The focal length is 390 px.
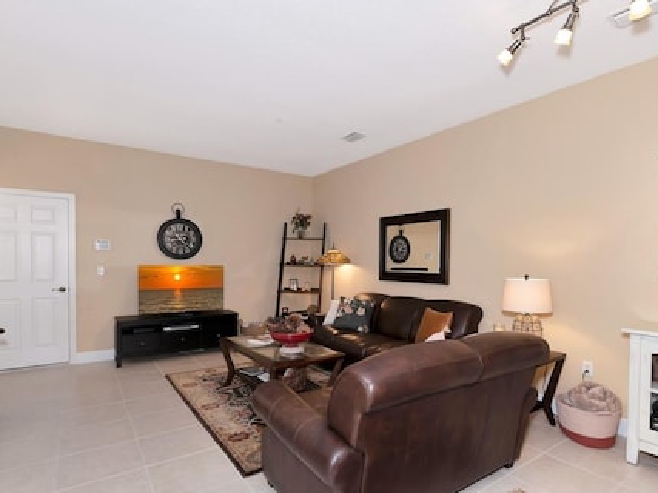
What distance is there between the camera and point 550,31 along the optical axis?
2384 millimetres

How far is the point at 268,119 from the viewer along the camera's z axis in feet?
13.4

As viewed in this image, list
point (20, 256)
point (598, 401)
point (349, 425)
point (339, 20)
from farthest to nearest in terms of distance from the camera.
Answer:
point (20, 256)
point (598, 401)
point (339, 20)
point (349, 425)

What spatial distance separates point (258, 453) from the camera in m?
2.73

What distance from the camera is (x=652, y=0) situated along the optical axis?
2.05 meters

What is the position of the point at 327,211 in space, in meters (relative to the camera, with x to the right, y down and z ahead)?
(-0.01, -0.58, 6.38)

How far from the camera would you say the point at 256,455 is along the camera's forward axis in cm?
271

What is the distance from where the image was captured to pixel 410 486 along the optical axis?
1.89 m

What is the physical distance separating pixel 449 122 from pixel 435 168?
552 millimetres

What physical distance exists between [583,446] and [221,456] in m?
2.55

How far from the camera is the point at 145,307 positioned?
5.29 metres

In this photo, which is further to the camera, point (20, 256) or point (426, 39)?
point (20, 256)

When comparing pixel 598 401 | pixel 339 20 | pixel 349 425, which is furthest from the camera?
pixel 598 401

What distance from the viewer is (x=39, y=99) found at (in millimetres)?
3699

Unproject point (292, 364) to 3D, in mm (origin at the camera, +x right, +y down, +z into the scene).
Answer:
(-310, 1003, 3417)

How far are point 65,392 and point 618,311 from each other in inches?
194

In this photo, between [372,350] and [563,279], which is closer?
[563,279]

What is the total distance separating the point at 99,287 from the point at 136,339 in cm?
88

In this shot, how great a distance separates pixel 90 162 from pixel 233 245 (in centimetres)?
212

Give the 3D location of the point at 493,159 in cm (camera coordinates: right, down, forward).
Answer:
(163, -86, 376)

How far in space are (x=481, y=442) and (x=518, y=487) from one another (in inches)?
16.8

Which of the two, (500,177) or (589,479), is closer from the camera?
(589,479)

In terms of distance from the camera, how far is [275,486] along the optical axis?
7.30ft
